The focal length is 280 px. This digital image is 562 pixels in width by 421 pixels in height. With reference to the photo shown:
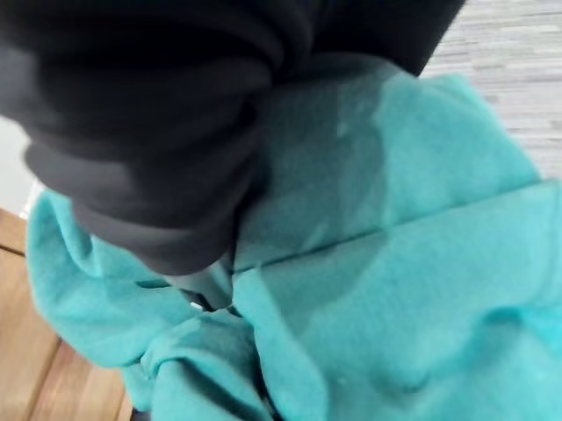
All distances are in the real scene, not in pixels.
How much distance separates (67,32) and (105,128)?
0.024m

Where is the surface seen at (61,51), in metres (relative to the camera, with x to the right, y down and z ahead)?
(-0.053, -0.044, 0.071)

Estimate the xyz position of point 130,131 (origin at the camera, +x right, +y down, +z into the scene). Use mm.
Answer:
(-37, -25, 76)

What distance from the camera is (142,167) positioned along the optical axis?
0.072 m

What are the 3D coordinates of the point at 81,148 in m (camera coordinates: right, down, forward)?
(-0.045, -0.018, 0.068)

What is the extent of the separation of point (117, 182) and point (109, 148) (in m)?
0.011

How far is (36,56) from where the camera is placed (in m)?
0.070

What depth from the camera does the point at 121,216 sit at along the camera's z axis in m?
0.084

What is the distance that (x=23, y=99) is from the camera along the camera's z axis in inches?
3.07

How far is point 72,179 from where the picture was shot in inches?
3.02

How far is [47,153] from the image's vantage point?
0.076 metres

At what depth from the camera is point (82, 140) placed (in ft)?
0.213

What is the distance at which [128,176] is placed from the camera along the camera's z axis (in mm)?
74

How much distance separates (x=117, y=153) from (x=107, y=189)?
0.042 feet

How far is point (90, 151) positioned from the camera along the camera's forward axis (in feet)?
0.224
